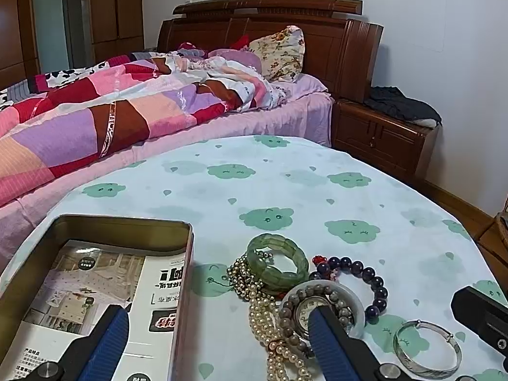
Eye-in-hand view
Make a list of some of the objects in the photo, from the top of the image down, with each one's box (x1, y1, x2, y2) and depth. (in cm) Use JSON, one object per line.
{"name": "floral pillow", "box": [248, 25, 305, 82], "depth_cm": 143.6}
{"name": "wooden nightstand", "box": [330, 99, 440, 186], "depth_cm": 118.7}
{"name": "green jade bracelet", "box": [246, 233, 309, 296], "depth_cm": 26.0}
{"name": "black bead bracelet", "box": [309, 255, 388, 323], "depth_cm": 27.5}
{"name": "silver bangle", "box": [393, 320, 462, 380], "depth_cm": 18.9}

